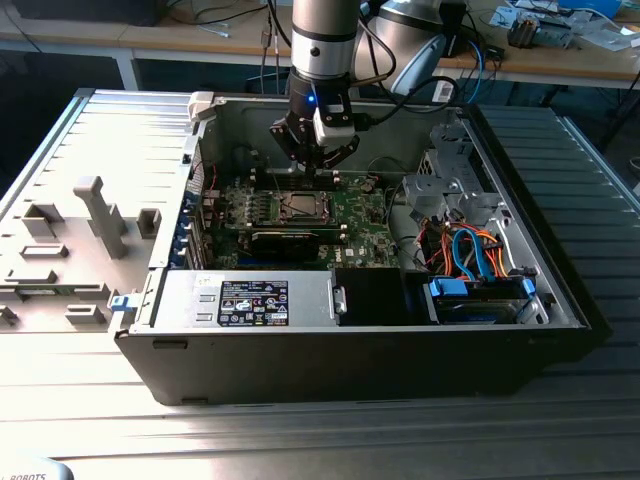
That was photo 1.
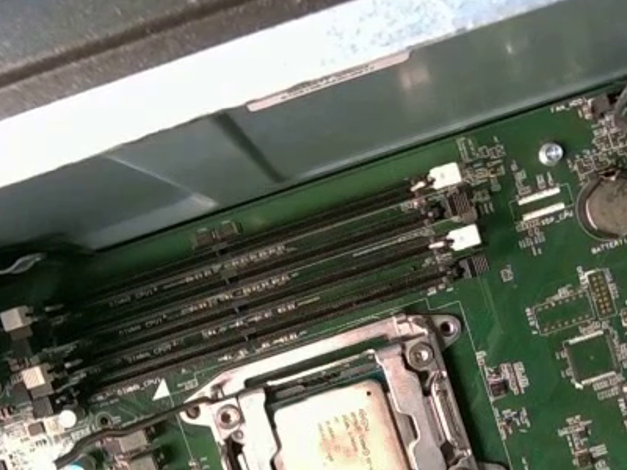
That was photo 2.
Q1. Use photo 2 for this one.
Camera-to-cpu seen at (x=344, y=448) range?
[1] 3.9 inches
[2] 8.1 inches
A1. 2

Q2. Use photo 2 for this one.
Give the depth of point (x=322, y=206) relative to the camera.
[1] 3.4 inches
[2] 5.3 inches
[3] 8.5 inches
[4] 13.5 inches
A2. 3

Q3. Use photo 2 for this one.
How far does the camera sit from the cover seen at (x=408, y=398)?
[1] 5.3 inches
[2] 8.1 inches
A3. 2

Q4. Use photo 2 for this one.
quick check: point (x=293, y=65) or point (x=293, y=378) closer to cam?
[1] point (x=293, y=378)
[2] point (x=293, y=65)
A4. 2

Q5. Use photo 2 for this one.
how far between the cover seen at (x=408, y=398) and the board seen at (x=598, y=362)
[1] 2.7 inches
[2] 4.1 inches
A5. 1

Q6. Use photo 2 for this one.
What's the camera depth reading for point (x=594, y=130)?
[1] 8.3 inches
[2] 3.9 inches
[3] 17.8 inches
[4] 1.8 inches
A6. 1

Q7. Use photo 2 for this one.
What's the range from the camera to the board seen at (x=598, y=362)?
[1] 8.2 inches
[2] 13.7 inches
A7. 1

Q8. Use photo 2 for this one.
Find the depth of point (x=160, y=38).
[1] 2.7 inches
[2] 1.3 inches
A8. 1

